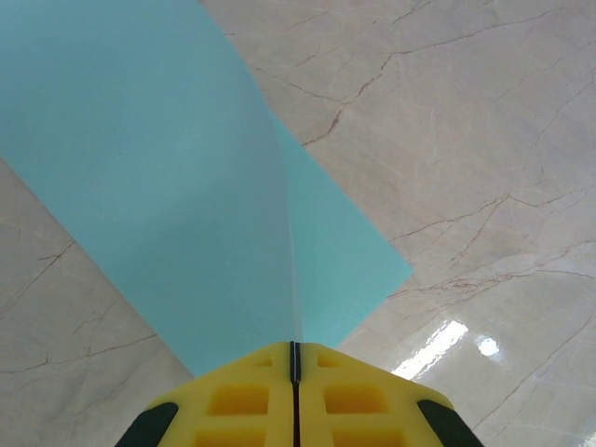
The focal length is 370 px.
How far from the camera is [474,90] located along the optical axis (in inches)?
6.93

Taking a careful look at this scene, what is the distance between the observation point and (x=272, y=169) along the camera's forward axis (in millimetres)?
157

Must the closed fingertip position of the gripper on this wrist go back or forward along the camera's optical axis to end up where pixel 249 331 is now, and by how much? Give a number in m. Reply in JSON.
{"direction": "forward", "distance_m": 0.054}

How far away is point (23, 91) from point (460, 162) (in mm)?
190

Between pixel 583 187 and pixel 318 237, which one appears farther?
pixel 583 187

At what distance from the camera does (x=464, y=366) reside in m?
0.158

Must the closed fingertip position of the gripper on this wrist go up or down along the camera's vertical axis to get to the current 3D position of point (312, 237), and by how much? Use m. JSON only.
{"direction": "up", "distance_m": 0.030}

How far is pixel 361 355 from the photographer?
0.153 metres

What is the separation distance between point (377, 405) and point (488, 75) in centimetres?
17.4

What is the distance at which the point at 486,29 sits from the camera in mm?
182

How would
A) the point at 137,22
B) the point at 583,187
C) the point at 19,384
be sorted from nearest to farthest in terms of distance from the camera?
the point at 19,384
the point at 137,22
the point at 583,187

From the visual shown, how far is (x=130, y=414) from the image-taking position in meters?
0.137

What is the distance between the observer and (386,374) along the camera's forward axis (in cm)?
7.1

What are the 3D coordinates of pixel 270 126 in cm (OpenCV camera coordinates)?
(-1.0, -4.3, 15.9)

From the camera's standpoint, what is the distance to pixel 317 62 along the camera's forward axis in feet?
0.545

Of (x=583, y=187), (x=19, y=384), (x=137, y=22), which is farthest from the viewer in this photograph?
(x=583, y=187)

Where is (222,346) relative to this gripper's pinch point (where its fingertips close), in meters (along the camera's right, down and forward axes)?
(-0.029, 0.013, 0.052)

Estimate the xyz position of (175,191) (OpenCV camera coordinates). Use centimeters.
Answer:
(-4.8, -1.4, 15.0)

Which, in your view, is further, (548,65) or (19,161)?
(548,65)

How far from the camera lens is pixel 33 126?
0.475 ft

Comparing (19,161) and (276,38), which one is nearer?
(19,161)

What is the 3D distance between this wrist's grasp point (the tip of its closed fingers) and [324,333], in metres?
0.061

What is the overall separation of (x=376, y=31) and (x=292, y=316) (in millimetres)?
137

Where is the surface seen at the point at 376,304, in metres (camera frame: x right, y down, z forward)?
(0.036, 0.034, 0.156)

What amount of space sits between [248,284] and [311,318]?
1.17 inches

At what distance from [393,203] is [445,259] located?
0.113 feet
